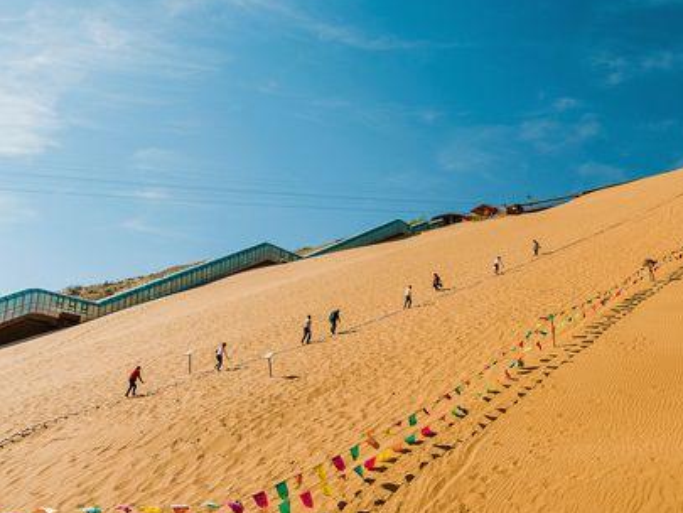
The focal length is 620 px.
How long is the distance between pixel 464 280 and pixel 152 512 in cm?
2392

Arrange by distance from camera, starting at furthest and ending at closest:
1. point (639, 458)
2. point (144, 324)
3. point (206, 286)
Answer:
point (206, 286)
point (144, 324)
point (639, 458)

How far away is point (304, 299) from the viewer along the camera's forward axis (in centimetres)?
3459

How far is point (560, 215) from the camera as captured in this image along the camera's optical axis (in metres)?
50.6

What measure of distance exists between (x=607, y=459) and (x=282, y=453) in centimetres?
647

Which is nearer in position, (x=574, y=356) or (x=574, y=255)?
(x=574, y=356)

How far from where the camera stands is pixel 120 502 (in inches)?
472

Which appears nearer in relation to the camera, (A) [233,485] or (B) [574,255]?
(A) [233,485]

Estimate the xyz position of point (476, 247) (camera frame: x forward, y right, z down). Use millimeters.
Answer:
(42614, 9319, -640)

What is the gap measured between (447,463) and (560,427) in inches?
93.1

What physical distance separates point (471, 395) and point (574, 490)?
5091 mm

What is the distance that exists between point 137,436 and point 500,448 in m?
9.20

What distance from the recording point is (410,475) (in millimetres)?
10916

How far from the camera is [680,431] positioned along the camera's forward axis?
34.9 feet

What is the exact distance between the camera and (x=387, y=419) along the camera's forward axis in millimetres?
14213

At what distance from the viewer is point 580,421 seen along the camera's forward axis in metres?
11.9

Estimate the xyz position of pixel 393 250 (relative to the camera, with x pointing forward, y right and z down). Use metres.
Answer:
(48.86, 4.14, -0.47)

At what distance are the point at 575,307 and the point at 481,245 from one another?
22.1 meters

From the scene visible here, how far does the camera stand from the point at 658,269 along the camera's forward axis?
24325mm

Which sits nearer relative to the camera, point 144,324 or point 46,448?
point 46,448

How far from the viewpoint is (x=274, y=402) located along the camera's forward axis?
1680 cm

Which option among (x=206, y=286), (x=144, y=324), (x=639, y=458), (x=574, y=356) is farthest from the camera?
(x=206, y=286)

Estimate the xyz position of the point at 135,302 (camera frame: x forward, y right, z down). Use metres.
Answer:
(47.23, -15.62, 3.52)
